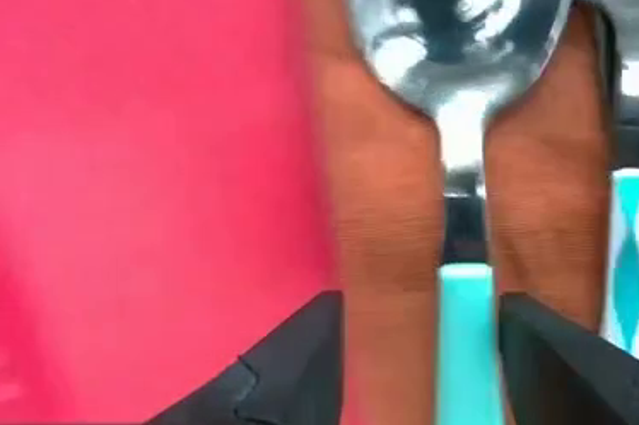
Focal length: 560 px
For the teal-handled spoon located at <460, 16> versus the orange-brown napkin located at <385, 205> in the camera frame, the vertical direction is up.
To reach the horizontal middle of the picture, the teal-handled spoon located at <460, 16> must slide left.
